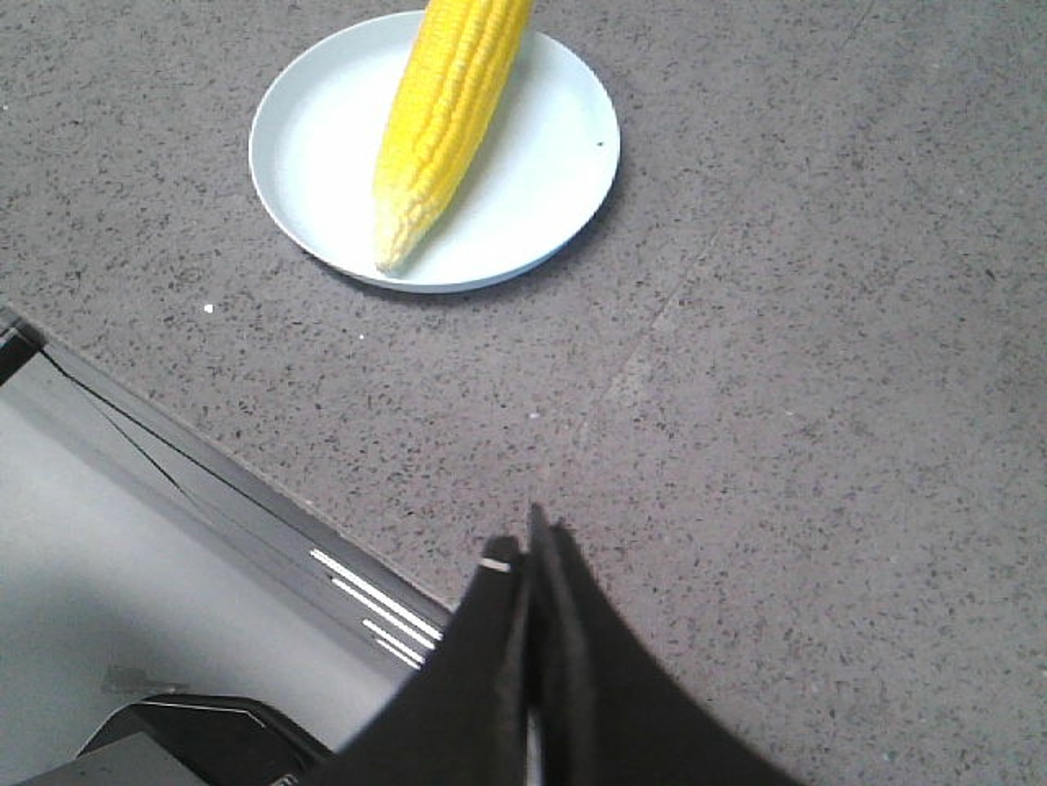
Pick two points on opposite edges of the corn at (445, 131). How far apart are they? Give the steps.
Real span ~ 4.2 cm
Endpoints: (392, 112), (478, 143)
Apparent span = sqrt((478 - 392)**2 + (143 - 112)**2) = 91 px
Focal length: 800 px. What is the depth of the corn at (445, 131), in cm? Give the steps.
Depth = focal length * real span / apparent span = 800 * 4.2 / 91 = 36.9 cm
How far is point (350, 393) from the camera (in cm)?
35.6
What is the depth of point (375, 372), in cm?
36.1
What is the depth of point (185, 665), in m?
1.172
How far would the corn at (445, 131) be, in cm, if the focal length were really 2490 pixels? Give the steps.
Depth = focal length * real span / apparent span = 2490 * 4.2 / 91 = 114.9 cm
